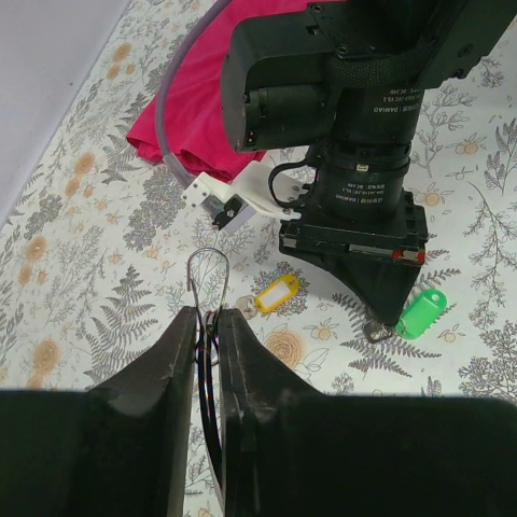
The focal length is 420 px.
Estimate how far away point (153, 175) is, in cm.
55.3
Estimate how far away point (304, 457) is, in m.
0.030
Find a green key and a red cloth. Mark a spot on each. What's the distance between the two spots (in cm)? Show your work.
Green key: at (430, 304), depth: about 34.1 cm
Red cloth: at (197, 139), depth: about 48.6 cm
Offset in the image plane: about 26.5 cm
Depth offset = 48.6 - 34.1 = 14.5 cm
Straight-line distance = sqrt(offset in the image plane^2 + depth offset^2) = sqrt(26.5^2 + 14.5^2) = 30.2 cm
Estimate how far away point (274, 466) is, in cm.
3.2
